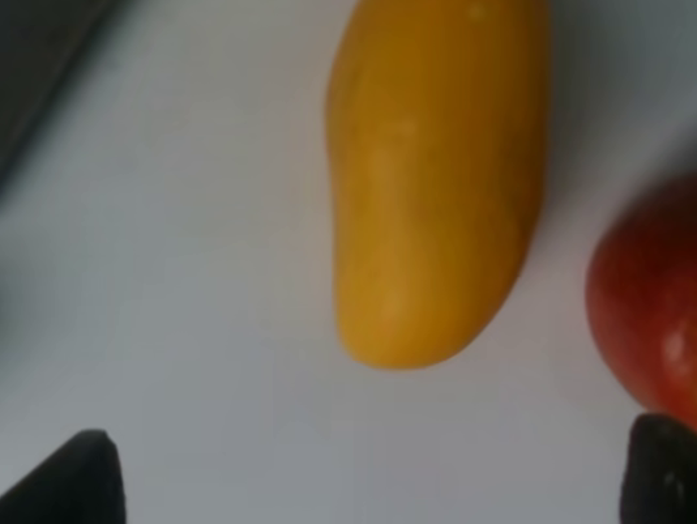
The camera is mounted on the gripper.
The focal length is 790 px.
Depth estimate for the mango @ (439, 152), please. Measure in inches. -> 8.4 inches
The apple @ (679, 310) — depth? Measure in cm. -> 23.2 centimeters
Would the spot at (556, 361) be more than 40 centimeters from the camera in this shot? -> no
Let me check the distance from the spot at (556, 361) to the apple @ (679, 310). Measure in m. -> 0.062 meters
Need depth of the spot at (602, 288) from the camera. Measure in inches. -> 10.4 inches
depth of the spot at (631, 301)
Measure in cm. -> 24.7 centimeters
